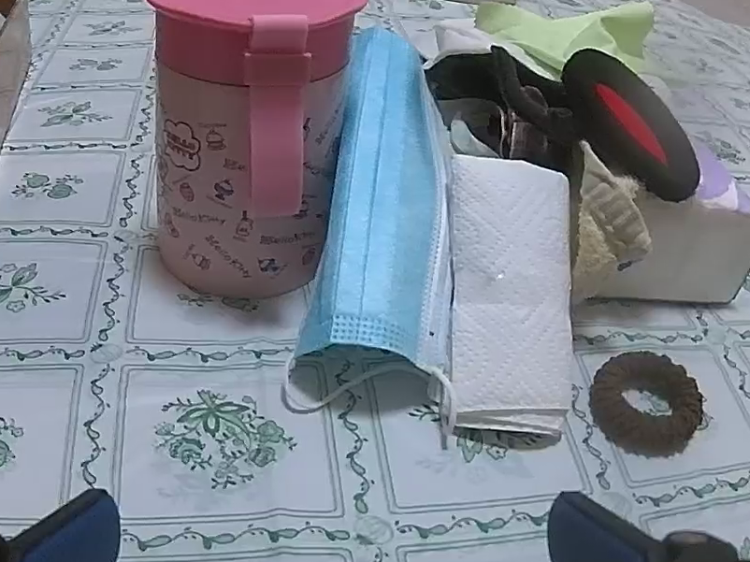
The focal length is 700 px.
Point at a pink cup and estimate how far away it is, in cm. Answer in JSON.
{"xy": [252, 42], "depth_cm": 23.3}
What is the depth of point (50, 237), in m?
0.336
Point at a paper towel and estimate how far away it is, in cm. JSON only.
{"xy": [512, 329], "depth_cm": 27.4}
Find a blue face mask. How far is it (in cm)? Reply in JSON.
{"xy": [382, 287], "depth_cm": 26.6}
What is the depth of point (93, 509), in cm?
11.7
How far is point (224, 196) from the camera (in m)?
0.287
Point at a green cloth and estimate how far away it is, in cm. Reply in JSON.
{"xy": [616, 29], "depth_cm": 37.7}
